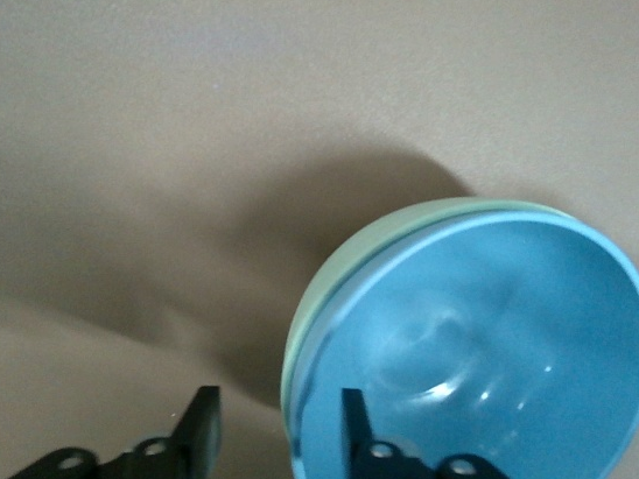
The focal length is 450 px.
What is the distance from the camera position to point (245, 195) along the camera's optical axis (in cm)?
17.9

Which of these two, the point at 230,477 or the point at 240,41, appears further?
the point at 230,477

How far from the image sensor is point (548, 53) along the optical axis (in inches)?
7.23

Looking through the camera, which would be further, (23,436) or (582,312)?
(23,436)

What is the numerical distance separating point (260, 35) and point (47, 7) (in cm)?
7.0

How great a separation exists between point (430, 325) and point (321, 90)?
0.359 ft

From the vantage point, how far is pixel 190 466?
121 mm

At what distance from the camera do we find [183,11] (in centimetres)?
15.5

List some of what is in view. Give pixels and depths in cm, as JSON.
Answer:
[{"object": "green bowl", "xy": [322, 293], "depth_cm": 14.2}]

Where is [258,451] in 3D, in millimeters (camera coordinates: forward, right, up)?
(220, -30, -106)

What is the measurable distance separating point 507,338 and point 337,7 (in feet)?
0.49

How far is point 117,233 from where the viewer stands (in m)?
0.17

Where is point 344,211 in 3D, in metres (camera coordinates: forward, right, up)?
(0.188, 0.010, 0.011)

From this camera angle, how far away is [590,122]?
0.20m

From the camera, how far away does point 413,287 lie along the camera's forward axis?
0.626 ft

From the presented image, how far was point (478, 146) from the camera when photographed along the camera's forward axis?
0.625 ft

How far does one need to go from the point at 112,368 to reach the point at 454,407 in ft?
0.50
